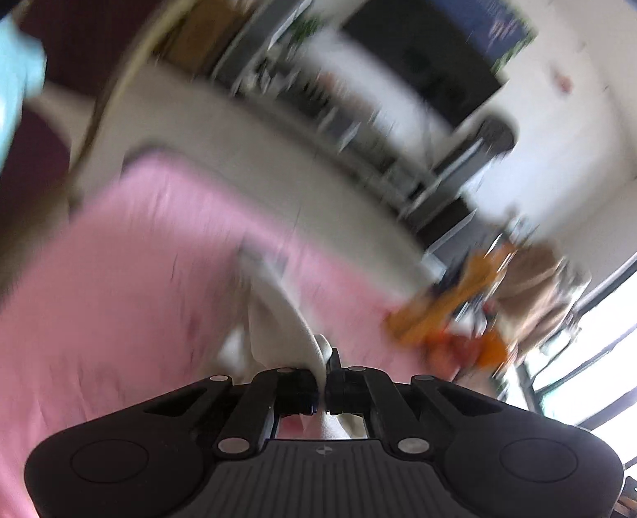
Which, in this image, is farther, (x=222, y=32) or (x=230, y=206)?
(x=222, y=32)

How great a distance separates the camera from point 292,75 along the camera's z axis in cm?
193.2

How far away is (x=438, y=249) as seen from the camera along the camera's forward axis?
2.367 metres

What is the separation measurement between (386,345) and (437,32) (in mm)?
2262

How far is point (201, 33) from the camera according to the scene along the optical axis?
4.999 feet

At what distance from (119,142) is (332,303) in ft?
3.507

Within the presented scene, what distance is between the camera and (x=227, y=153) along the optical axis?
1456 millimetres

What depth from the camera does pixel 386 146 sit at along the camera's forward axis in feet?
7.522

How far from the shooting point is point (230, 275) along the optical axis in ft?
1.441

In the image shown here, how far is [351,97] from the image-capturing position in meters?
2.016

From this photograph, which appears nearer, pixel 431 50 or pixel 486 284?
pixel 486 284

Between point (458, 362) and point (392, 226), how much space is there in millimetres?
1877

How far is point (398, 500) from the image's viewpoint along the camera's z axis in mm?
41

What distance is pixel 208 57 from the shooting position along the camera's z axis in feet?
5.516

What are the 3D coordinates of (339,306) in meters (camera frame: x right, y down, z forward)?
(0.039, 0.088, 0.574)

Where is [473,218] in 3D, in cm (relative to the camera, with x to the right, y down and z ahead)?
(120.7, -33.8, 218.8)

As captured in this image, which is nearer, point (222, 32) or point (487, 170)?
point (222, 32)

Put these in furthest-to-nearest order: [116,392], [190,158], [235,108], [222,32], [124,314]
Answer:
1. [235,108]
2. [222,32]
3. [190,158]
4. [124,314]
5. [116,392]

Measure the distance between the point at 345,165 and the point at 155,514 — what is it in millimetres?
2464

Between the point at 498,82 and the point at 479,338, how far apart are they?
2.232m

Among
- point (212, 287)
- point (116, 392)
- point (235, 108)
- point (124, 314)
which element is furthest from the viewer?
point (235, 108)

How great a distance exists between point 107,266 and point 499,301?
181.3 cm

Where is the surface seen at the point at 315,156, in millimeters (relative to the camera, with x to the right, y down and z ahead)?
(-26, -779, 2256)
